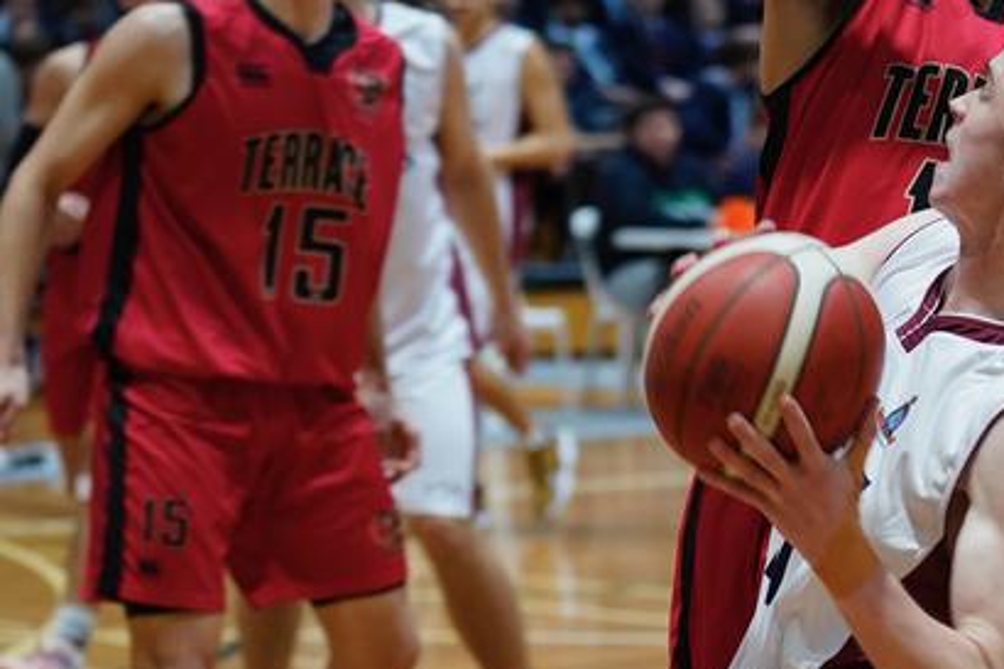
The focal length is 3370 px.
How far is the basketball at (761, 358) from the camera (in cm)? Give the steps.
Edges: (708, 251), (708, 477)
Real size ~ 17.7 cm
Size in pixels = 477 - 251 = 226 px
Distance = focal length * real size / size in pixels = 3370 * 17.7 / 226 = 263.9 cm
